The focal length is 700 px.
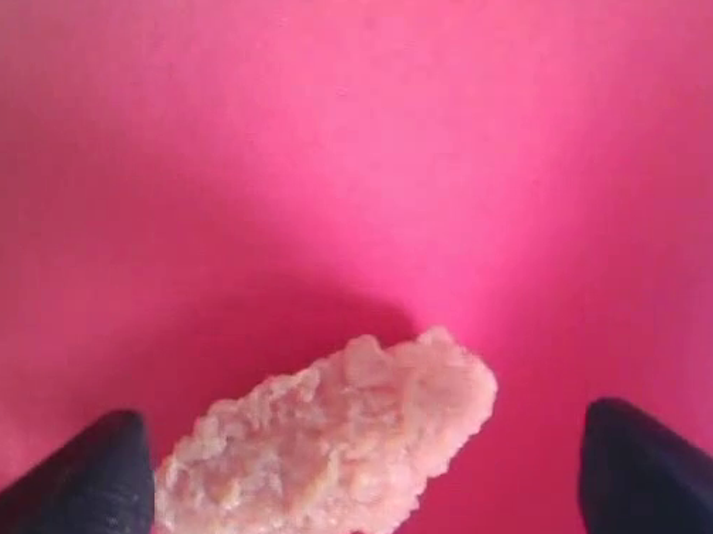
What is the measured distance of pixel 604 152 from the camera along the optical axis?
14.0 cm

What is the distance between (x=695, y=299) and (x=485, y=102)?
2.38 inches

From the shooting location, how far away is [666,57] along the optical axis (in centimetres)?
13.5

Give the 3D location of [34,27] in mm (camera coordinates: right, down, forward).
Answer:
(-60, -45, 131)

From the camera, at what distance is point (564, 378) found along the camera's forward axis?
15.3 cm

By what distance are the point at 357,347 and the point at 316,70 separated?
56mm

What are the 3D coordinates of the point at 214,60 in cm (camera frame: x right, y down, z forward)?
(-2.7, -4.0, 13.4)

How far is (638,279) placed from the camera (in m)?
0.147

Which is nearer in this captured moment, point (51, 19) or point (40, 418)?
point (51, 19)

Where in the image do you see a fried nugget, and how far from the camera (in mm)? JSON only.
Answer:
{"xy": [329, 445], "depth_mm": 136}

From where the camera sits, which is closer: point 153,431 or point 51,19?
point 51,19

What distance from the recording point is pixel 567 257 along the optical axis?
0.146 m

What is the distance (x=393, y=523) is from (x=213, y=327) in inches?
2.13

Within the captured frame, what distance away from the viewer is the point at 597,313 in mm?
149

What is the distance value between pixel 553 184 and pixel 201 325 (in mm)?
79

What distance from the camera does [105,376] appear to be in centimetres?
15.1

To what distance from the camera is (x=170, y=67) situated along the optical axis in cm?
13.4
